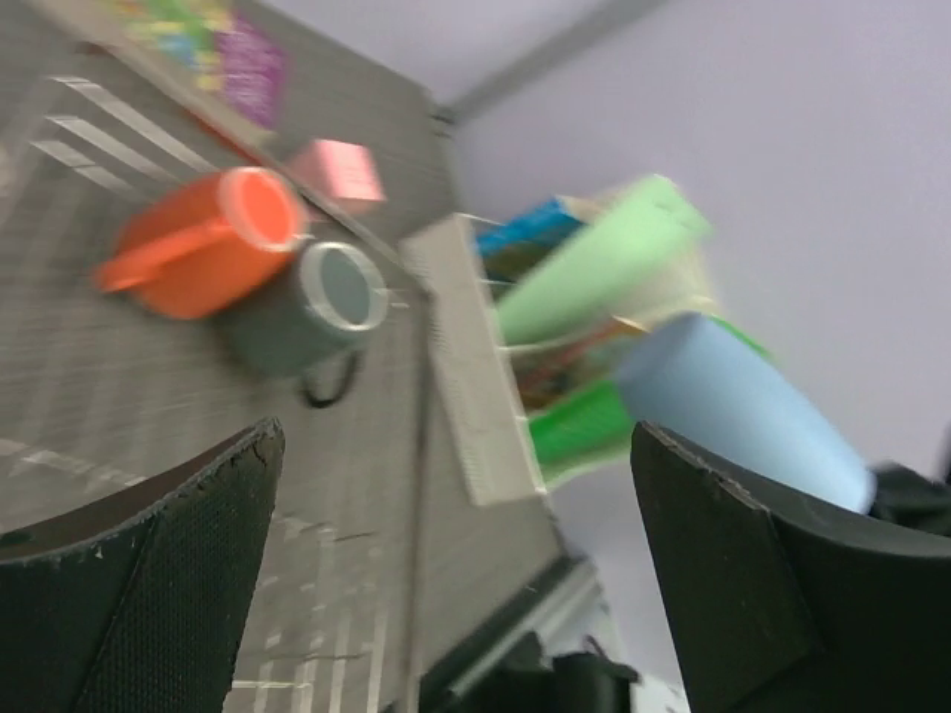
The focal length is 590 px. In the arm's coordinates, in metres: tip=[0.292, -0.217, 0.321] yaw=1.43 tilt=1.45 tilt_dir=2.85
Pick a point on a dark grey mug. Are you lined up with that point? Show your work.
Dark grey mug: pixel (318, 311)
Going straight down, the gripper lands at: (17, 560)
Offset right in the image ≈ 0.092 m
Offset up in the image ≈ 0.166 m
Image right, in the arm's axes = (cos(yaw), sin(yaw)) = (cos(1.43), sin(1.43)) = (0.140, 0.990)
Image up, in the arm's axes = (-sin(yaw), cos(yaw)) = (-0.990, 0.140)
Move = offset right × image right + offset up × image up = 0.092 × (0.140, 0.990) + 0.166 × (-0.990, 0.140) = (-0.151, 0.114) m
Goal = tip + move = (0.292, -0.217) + (-0.151, 0.114) = (0.141, -0.103) m
Length of the move = √((-0.151)² + 0.114²) = 0.189 m
Lined up (within 0.02 m)? 0.189 ≥ 0.02, so no
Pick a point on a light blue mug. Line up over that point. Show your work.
Light blue mug: pixel (691, 379)
Going straight down, the gripper lands at: (17, 560)
Offset right in the image ≈ 0.127 m
Offset up in the image ≈ 0.057 m
Image right, in the arm's axes = (cos(yaw), sin(yaw)) = (cos(1.43), sin(1.43)) = (0.140, 0.990)
Image up, in the arm's axes = (-sin(yaw), cos(yaw)) = (-0.990, 0.140)
Move = offset right × image right + offset up × image up = 0.127 × (0.140, 0.990) + 0.057 × (-0.990, 0.140) = (-0.039, 0.134) m
Goal = tip + move = (0.292, -0.217) + (-0.039, 0.134) = (0.253, -0.083) m
Length of the move = √((-0.039)² + 0.134²) = 0.140 m
Lined up before the move (within 0.02 m)? 0.140 ≥ 0.02, so no
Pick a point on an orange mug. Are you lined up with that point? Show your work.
Orange mug: pixel (213, 241)
Going straight down, the gripper lands at: (17, 560)
Offset right in the image ≈ 0.009 m
Offset up in the image ≈ 0.170 m
Image right, in the arm's axes = (cos(yaw), sin(yaw)) = (cos(1.43), sin(1.43)) = (0.140, 0.990)
Image up, in the arm's axes = (-sin(yaw), cos(yaw)) = (-0.990, 0.140)
Move = offset right × image right + offset up × image up = 0.009 × (0.140, 0.990) + 0.170 × (-0.990, 0.140) = (-0.167, 0.033) m
Goal = tip + move = (0.292, -0.217) + (-0.167, 0.033) = (0.125, -0.184) m
Length of the move = √((-0.167)² + 0.033²) = 0.170 m
Lined up (within 0.02 m)? 0.170 ≥ 0.02, so no
